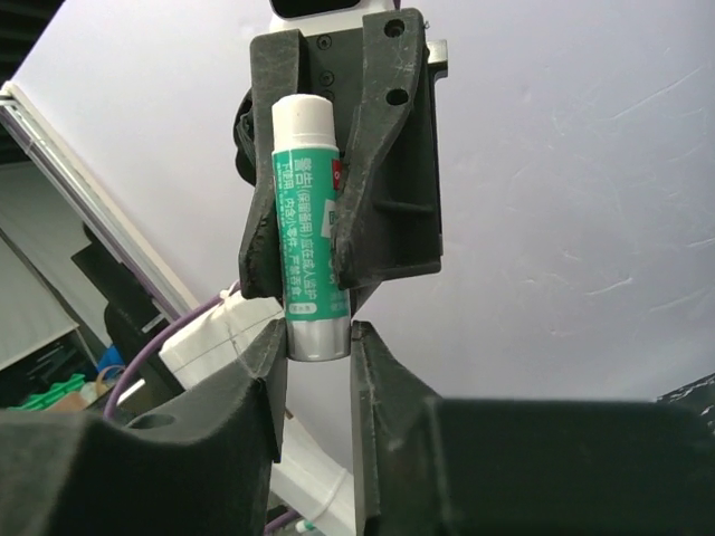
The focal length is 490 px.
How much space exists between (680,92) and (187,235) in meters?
0.70

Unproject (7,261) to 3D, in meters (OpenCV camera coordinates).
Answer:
(-2.230, -0.039, 2.993)

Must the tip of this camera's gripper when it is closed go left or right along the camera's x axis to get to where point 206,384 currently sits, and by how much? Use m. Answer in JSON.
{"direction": "left", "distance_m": 0.017}

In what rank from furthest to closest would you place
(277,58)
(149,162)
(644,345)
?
1. (149,162)
2. (644,345)
3. (277,58)

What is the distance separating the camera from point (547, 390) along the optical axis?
71.6 cm

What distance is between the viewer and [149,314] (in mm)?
856

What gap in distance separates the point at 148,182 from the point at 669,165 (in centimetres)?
73.4

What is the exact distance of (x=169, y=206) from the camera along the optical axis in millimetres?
772

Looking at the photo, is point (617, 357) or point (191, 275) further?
point (191, 275)

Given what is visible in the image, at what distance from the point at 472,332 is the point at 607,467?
0.71 m

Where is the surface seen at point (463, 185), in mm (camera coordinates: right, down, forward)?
(140, -110, 653)

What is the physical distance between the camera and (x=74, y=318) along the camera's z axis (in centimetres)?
304.6

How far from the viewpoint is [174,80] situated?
2.310ft

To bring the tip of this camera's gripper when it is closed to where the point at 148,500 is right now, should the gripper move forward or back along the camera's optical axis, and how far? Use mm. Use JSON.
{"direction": "back", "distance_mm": 99}

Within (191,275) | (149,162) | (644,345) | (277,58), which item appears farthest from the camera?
(191,275)

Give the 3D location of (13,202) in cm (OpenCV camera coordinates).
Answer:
(-231.5, -44.0, 317.4)

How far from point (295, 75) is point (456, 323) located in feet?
1.90

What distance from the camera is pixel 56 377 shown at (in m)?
2.83

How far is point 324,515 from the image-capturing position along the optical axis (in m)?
0.46

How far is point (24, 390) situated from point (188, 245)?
8.669 ft

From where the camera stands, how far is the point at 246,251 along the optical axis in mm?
130

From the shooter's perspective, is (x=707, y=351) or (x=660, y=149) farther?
(x=707, y=351)

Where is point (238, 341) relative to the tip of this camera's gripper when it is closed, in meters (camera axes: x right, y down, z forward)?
(-0.086, 0.041, 0.246)

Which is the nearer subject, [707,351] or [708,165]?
[708,165]

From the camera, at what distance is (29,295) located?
297.4 cm

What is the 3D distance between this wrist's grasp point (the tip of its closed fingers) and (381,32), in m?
0.11

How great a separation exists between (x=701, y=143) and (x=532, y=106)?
196mm
